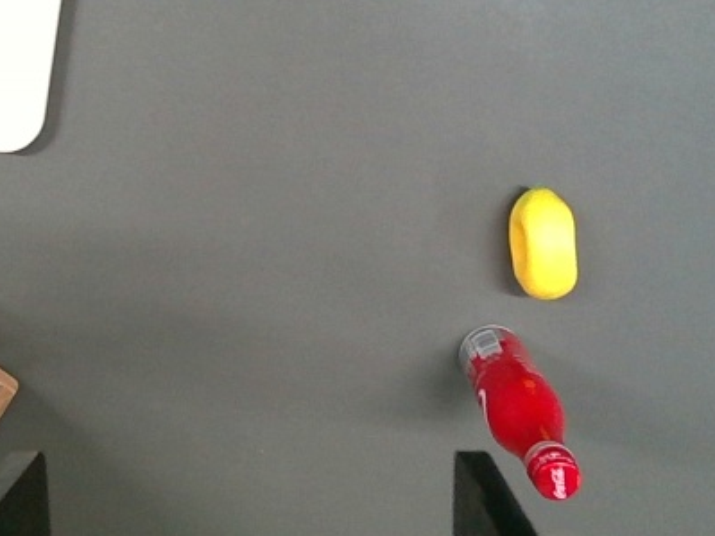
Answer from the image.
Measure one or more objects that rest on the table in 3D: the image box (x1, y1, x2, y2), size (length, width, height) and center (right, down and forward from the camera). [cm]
- yellow soap bar: [509, 188, 577, 299]; [8.0, 4.3, 4.9]; [13.8, -2.2, 54.6] cm

